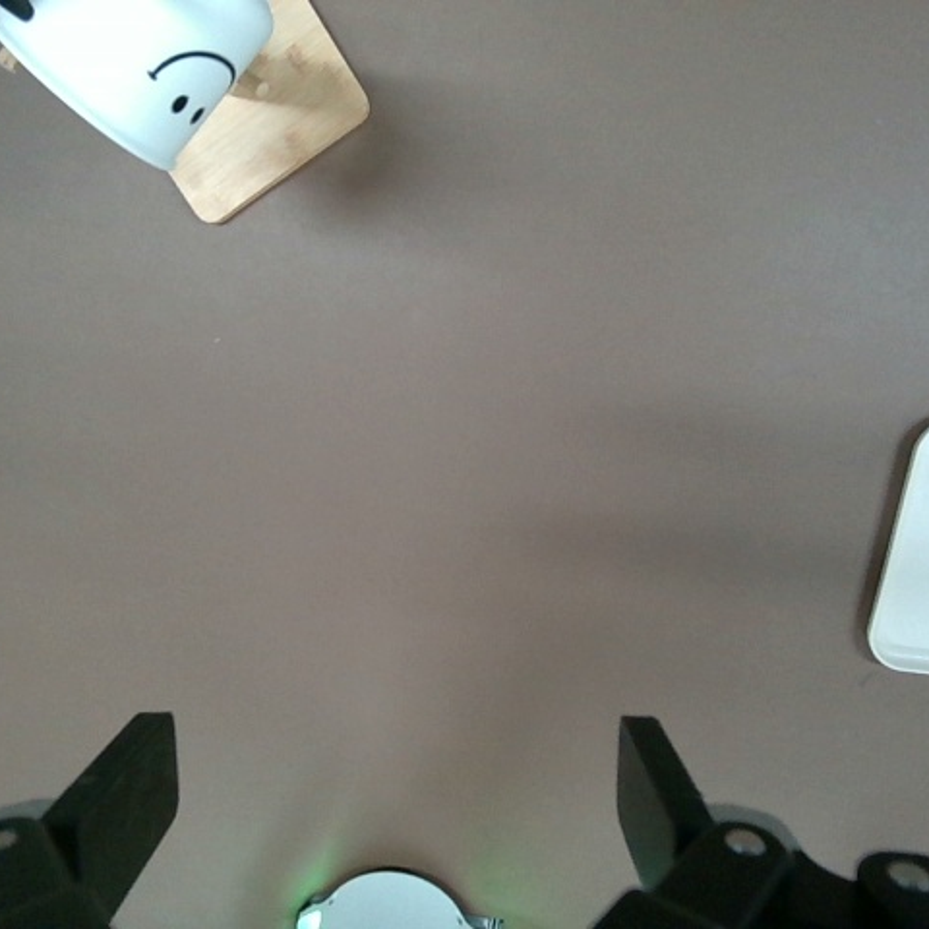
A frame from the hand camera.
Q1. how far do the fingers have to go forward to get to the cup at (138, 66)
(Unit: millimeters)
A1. 157 millimetres

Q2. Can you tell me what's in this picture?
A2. A white cup with a simple face drawn on it hangs over a light wooden base on a plain brownish-grey surface, with a white rounded-corner object at the right edge, black gripper fingers in the lower corners and a rounded white object between them.

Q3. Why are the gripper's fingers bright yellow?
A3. The gripper's fingers are actually black, not yellow.

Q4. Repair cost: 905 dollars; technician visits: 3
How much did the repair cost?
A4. 905 dollars

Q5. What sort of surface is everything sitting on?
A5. It's a plain, smooth brownish-grey surface.

